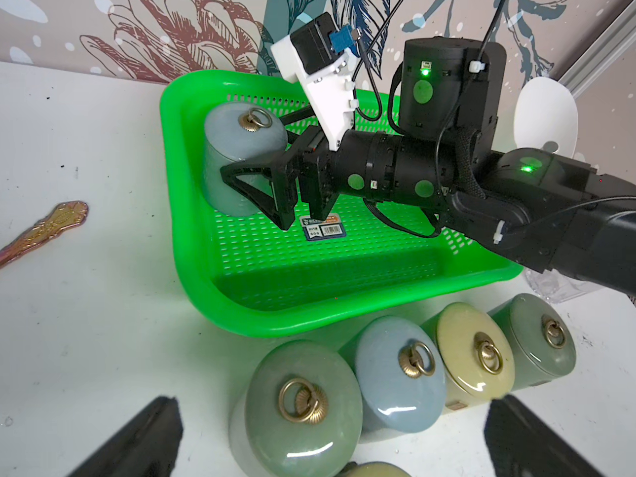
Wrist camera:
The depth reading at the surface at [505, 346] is twenty-nine centimetres.
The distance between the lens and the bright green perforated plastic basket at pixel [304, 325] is twenty-four centimetres.
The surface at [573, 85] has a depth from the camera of sixty-eight centimetres.
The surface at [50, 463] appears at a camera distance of twenty-four centimetres.
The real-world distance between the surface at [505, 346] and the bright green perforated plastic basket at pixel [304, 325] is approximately nineteen centimetres.
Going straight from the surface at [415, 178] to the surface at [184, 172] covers eighteen centimetres.
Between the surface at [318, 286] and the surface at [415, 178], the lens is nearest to the surface at [415, 178].
